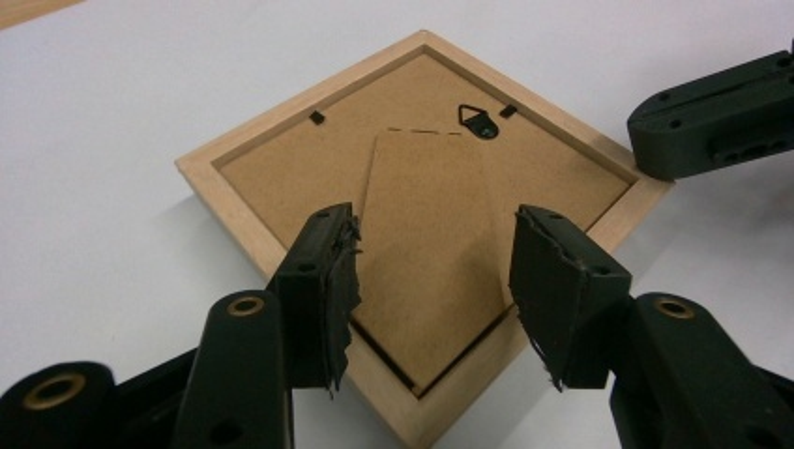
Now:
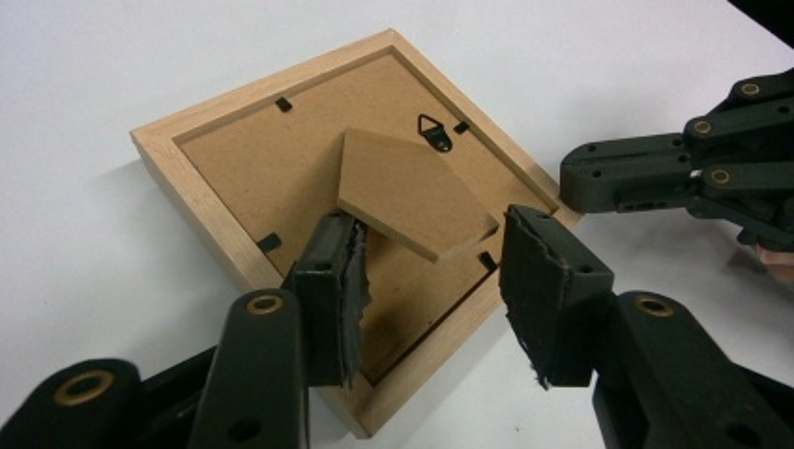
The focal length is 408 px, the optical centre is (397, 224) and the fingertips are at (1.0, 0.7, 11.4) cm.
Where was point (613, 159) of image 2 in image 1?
[695, 103]
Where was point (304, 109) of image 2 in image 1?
[337, 118]
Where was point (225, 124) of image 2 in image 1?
[261, 143]
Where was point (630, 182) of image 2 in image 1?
[725, 125]
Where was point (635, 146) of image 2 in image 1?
[724, 81]
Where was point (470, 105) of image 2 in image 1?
[516, 86]
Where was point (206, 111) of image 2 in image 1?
[242, 133]
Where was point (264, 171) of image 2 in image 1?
[299, 182]
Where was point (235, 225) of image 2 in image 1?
[267, 236]
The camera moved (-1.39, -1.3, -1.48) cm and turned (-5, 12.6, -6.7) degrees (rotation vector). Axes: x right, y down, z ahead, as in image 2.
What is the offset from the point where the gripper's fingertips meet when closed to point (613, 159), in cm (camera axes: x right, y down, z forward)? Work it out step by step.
Same point in image 1: (695, 103)
Lens distortion: small
Corrected for the turn = (695, 103) rotated by (5, -12.6, 6.7) degrees = (592, 109)
Shift in y = 109 - 159 = -50 px
Pixels from centre = 109 - 224 = -115 px
Depth = (focal length * move down - pixels from centre * move ahead) / shift = (408 * (-1.3) - (-115) * (-1.48)) / (-50) = (-530.4 - 170.2) / (-50) = -700.6 / (-50) = 14.0 cm
Right of the camera = (x - centre x) * depth / focal length = (613 - 397) * 14.0 / 408 = 7.4 cm
Down from the camera = (y - centre y) * depth / focal length = (159 - 224) * 14.0 / 408 = -2.2 cm
Offset = (right, down, depth) - fingertips = (7.4, -2.2, 14.0) - (1.0, 0.7, 11.4) = (6.4, -2.9, 2.6) cm
Is that point where the fingertips would close? no
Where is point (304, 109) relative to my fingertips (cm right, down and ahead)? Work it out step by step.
Same point in image 1: (337, 118)
Lens distortion: small
Corrected for the turn = (337, 118) rotated by (5, -12.6, 6.7) degrees = (254, 59)
Shift in x = 254 - 304 = -50 px
Pixels from centre = 254 - 397 = -143 px
Depth = (focal length * move right - pixels from centre * move ahead) / shift = (408 * (-1.39) - (-143) * (-1.48)) / (-50) = (-567.12 - 211.64) / (-50) = -778.76 / (-50) = 15.6 cm
Right of the camera = (x - centre x) * depth / focal length = (304 - 397) * 15.6 / 408 = -3.6 cm
Down from the camera = (y - centre y) * depth / focal length = (109 - 224) * 15.6 / 408 = -4.4 cm
Offset = (right, down, depth) - fingertips = (-3.6, -4.4, 15.6) - (1.0, 0.7, 11.4) = (-4.6, -5.1, 4.2) cm
Is that point where the fingertips would close? no
